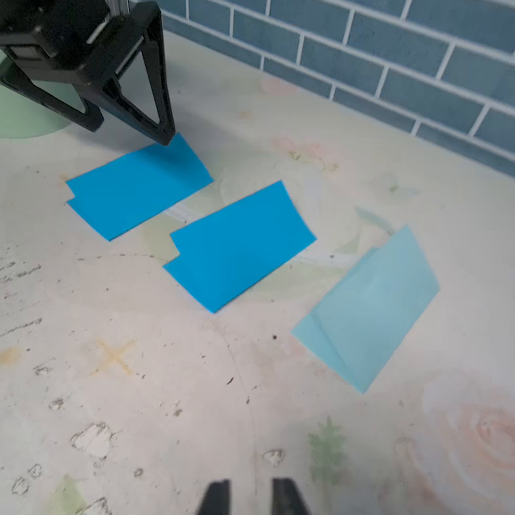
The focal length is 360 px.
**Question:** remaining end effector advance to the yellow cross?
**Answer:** 12.6 cm

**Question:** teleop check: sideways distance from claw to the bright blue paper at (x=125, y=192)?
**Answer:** Left 10.6 cm

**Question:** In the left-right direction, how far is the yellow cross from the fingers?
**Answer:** Left 8.3 cm

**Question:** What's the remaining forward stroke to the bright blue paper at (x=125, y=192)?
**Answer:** 25.7 cm

